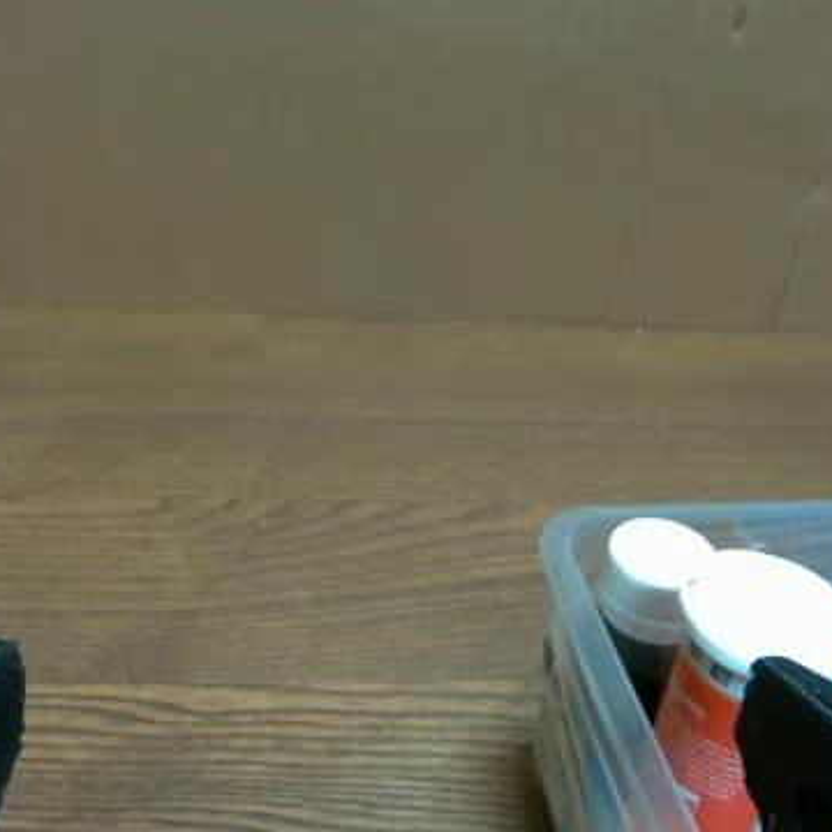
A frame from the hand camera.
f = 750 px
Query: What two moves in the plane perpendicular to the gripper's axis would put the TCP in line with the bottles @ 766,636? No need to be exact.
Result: right 8 cm / down 3 cm
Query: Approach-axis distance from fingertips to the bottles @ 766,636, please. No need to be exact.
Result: 4 cm
